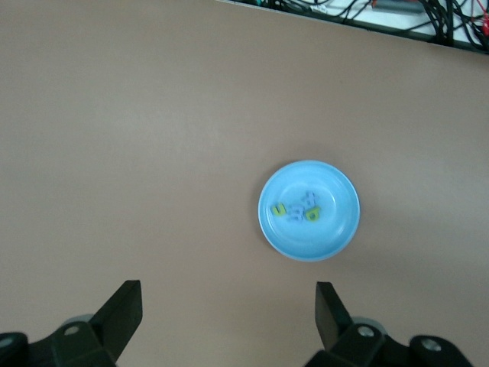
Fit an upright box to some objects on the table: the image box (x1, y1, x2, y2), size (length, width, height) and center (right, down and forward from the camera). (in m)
1. blue plate: [258, 161, 360, 261]; [0.197, 0.194, 0.024]; [0.130, 0.054, 0.602] m

